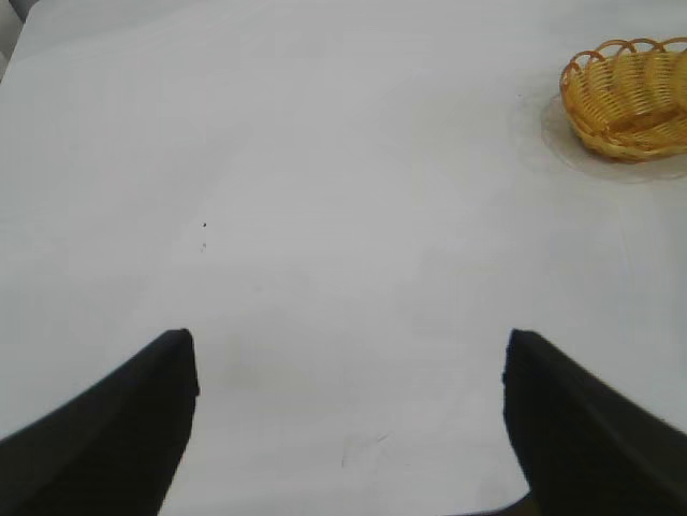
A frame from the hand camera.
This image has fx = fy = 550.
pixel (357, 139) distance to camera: 46.7 cm
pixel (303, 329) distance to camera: 36.1 cm
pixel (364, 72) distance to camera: 51.9 cm
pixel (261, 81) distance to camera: 51.6 cm
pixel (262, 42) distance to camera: 55.2 cm
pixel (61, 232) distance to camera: 41.6 cm
